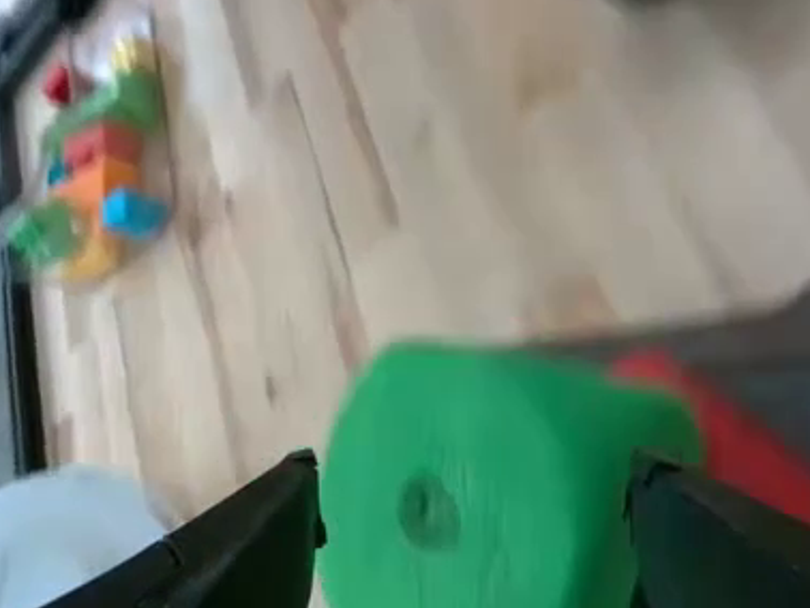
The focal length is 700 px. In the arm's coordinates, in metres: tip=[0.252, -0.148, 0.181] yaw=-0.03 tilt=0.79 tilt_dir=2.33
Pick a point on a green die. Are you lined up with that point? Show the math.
Green die: at (493, 534)
Where the gripper would land if it went straight down: (561, 478)
Offset right in the image ≈ -0.015 m
Offset up in the image ≈ -0.010 m
Image right, in the arm's axes = (cos(yaw), sin(yaw)) = (cos(-0.03), sin(-0.03)) = (1.000, -0.030)
Image up, in the arm's axes = (-sin(yaw), cos(yaw)) = (0.030, 1.000)
Move = offset right · image right + offset up · image up = -0.015 · (1.000, -0.030) + (-0.010) · (0.030, 1.000) = (-0.015, -0.010) m
Goal = tip + move = (0.252, -0.148) + (-0.015, -0.010) = (0.237, -0.158) m
Distance to move = √((-0.015)² + (-0.010)²) = 0.018 m
Lined up (within 0.02 m)? 0.018 < 0.02, so yes
